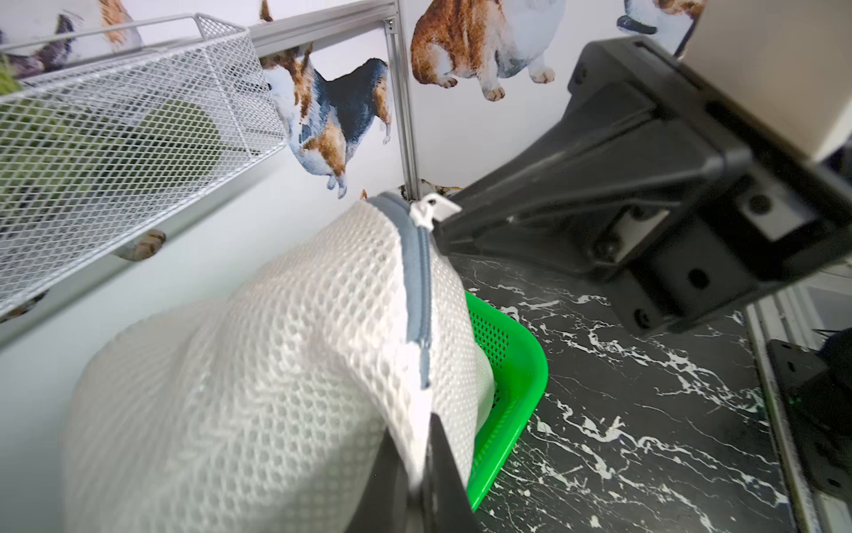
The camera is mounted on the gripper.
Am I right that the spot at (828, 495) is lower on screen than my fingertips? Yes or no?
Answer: yes
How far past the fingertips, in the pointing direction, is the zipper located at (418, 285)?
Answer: 0.7 inches
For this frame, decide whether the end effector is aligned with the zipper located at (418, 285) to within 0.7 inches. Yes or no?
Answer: no
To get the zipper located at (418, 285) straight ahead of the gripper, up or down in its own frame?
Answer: up
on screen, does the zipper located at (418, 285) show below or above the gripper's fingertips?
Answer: above
